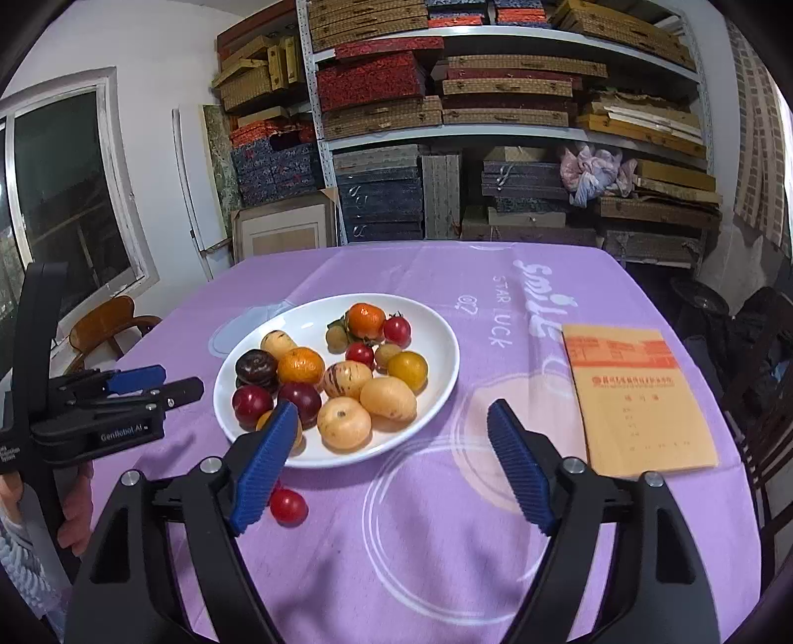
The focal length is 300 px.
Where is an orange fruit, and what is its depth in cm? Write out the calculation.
Pixel: (365, 318)
Edge pixels: (346, 316), (381, 325)
Apparent size = √((381 - 346)² + (325 - 316)²) = 36 px
Physical size ≈ 4.1 cm
Depth = focal length · physical size / apparent size = 300 · 4.1 / 36 = 34.2 cm
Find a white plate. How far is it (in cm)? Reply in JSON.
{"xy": [307, 323], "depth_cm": 39.2}
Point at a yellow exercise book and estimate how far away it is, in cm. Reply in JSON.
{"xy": [640, 410], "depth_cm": 20.8}
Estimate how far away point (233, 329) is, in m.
0.452
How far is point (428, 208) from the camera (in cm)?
129.6
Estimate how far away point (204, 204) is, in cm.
129.3
